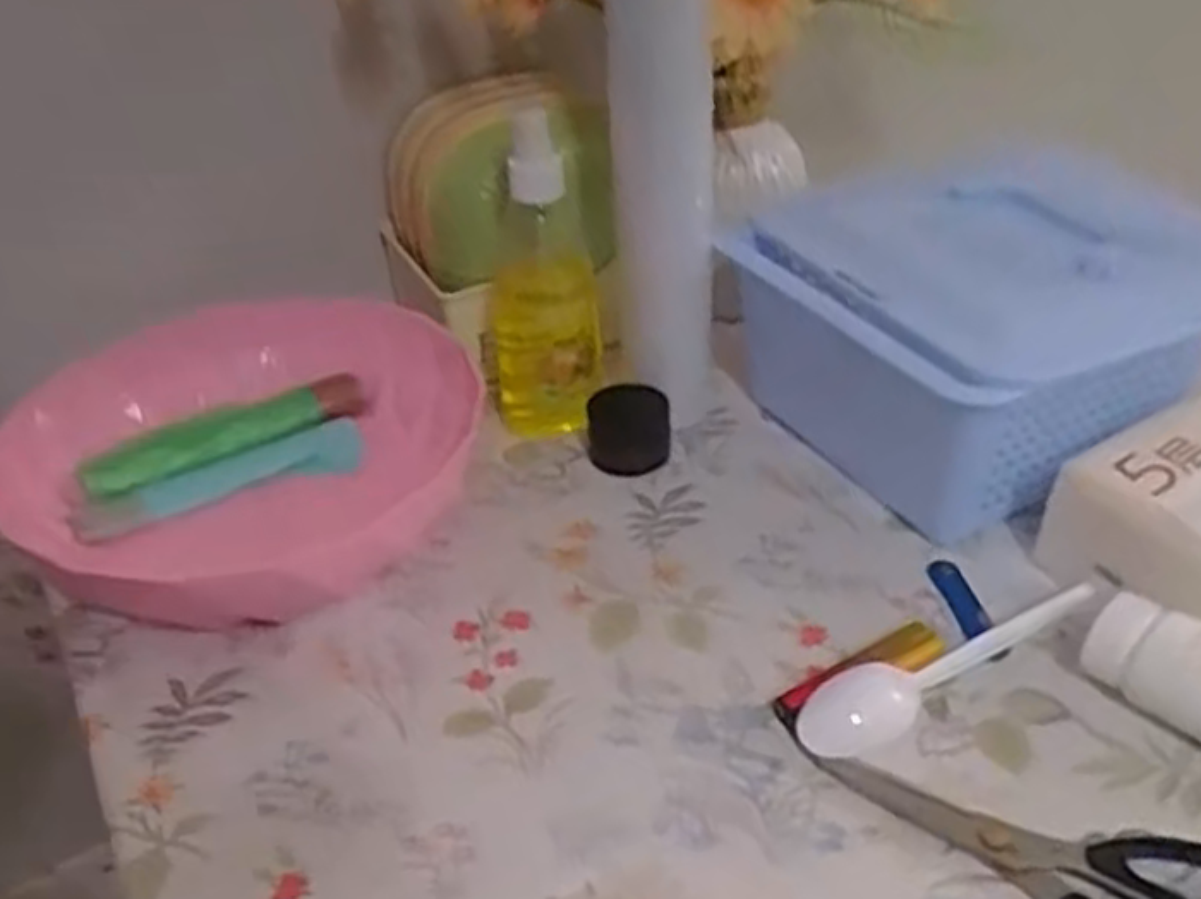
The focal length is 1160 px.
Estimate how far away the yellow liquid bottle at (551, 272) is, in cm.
61.6
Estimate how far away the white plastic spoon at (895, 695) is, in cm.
49.0
